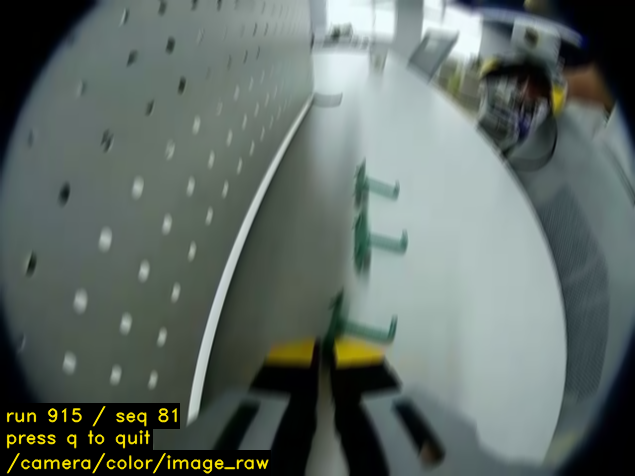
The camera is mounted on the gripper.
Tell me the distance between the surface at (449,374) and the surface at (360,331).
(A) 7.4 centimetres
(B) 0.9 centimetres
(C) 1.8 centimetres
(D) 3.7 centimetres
(A)
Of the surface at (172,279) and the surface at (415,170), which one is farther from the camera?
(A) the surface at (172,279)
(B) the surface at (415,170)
(B)
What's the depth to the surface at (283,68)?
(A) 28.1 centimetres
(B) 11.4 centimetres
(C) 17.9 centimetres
(C)
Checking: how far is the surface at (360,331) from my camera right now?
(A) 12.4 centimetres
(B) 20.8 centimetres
(A)
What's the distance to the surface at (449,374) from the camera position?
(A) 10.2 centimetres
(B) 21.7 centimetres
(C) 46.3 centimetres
(A)
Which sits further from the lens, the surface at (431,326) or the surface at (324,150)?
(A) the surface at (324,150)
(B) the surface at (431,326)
(A)
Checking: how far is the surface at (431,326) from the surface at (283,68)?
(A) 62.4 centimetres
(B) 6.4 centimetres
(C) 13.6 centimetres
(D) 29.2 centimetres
(D)
